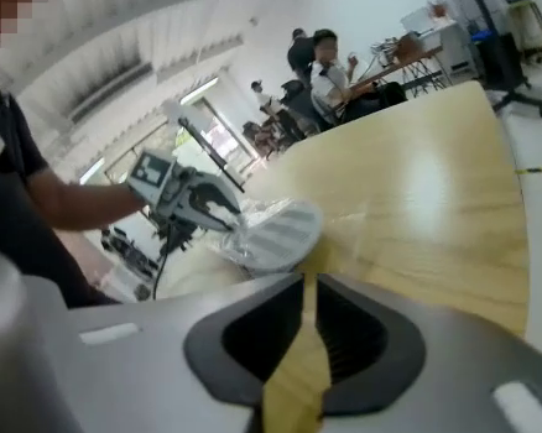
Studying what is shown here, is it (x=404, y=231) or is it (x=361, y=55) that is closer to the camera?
(x=404, y=231)

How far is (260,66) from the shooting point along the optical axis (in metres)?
3.727

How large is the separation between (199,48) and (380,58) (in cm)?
392.3

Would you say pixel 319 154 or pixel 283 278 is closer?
pixel 283 278

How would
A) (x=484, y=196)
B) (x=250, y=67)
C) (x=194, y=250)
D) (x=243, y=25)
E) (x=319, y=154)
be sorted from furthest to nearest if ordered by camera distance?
1. (x=250, y=67)
2. (x=243, y=25)
3. (x=194, y=250)
4. (x=319, y=154)
5. (x=484, y=196)

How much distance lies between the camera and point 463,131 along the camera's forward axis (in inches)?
5.44

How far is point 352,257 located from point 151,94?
16.843ft

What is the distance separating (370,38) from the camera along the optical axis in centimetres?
179.0

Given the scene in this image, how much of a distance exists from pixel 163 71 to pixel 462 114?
4.566 m

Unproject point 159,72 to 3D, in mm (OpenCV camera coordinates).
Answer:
(-2358, -2642, 2866)

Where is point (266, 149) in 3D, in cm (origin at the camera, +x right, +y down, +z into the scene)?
(-15.2, -173.5, 469.2)

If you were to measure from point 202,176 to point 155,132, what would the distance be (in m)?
5.556

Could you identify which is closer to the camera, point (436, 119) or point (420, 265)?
point (420, 265)

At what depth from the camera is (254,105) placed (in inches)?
202.59

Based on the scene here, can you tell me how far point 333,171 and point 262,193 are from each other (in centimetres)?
21.4

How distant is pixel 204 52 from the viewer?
10.406 feet

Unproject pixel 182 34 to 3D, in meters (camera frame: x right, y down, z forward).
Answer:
(-1.681, -2.888, 2.196)

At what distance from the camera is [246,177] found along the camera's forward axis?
4.988m

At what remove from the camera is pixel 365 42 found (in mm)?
1887

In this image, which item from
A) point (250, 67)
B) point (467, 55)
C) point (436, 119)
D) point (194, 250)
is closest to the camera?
point (436, 119)

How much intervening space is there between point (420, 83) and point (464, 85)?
274.5cm

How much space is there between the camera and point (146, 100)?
3.595 metres

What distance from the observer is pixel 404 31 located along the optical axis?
4.516ft
